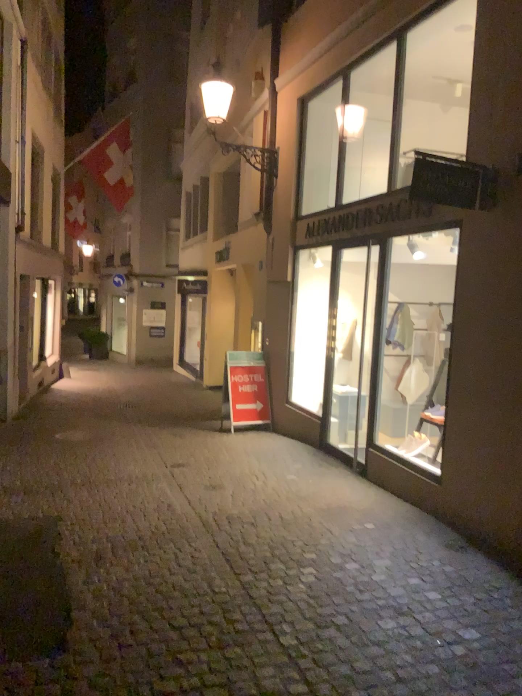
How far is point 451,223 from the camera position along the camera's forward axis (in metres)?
4.77

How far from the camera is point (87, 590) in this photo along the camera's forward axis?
336 centimetres

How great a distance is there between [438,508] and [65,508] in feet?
10.0

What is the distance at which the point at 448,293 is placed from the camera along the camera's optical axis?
15.6 feet

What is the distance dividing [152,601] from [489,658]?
69.8 inches

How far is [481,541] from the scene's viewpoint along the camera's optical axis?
4.27 metres

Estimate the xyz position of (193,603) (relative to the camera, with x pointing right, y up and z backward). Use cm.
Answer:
(-37, -147, -325)

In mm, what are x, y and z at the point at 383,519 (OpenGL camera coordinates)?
(1019, -1478, -4809)

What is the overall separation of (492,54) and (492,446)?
2.89 m

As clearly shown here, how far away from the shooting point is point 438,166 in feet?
14.0

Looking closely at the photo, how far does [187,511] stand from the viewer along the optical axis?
4863 mm

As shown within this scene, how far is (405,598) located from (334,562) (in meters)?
0.61

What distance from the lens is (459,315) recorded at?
180 inches

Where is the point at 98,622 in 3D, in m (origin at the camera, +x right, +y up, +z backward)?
(-0.84, -1.46, -3.01)

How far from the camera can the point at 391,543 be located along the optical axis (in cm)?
426

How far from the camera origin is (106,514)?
4.66 m

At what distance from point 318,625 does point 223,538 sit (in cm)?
135
